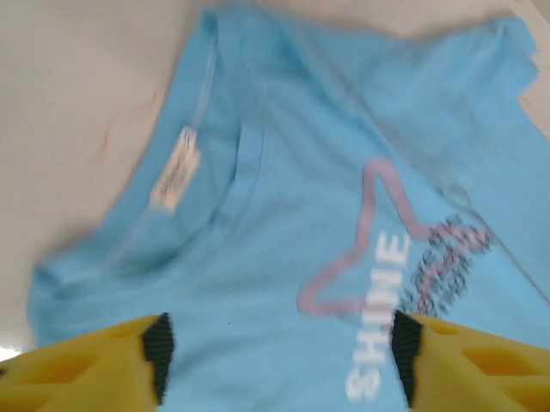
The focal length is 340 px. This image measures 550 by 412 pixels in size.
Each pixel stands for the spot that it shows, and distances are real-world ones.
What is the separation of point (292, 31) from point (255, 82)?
1.74 inches

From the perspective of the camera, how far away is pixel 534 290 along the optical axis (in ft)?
1.143

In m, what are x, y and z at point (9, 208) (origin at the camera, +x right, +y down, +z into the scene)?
(-0.148, 0.001, 0.187)

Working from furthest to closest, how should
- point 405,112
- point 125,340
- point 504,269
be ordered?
point 504,269, point 405,112, point 125,340

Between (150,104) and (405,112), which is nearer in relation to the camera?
(150,104)

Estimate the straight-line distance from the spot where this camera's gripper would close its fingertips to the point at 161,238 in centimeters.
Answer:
14.4

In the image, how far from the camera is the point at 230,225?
0.231 metres

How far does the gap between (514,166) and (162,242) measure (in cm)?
32.1

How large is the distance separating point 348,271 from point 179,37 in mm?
204

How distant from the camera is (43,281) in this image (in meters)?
0.196

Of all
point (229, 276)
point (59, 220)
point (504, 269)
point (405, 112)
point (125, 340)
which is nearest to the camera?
point (125, 340)

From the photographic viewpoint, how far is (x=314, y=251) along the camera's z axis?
0.836 feet

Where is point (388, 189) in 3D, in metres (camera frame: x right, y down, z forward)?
(0.090, -0.013, 0.271)

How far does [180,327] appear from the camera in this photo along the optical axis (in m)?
0.226

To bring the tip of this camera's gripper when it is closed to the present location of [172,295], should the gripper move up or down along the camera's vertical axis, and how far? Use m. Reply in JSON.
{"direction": "down", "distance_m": 0.025}

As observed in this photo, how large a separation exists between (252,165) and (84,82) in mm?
110

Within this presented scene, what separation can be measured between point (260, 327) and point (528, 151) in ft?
0.985

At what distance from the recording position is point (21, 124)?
184 mm

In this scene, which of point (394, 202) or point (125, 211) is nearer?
point (125, 211)

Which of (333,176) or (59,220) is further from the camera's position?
(333,176)

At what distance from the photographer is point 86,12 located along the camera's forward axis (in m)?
0.188

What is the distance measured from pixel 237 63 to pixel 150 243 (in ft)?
0.424

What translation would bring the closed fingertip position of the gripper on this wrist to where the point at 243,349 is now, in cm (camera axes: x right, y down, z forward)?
(-2.5, 7.0, 15.1)

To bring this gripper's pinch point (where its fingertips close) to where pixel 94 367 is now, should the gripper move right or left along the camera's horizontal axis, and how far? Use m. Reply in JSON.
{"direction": "left", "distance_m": 0.036}

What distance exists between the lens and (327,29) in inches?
9.38

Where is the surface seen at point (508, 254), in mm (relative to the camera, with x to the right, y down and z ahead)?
(228, 48, 328)

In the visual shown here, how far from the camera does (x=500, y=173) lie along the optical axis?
31.2cm
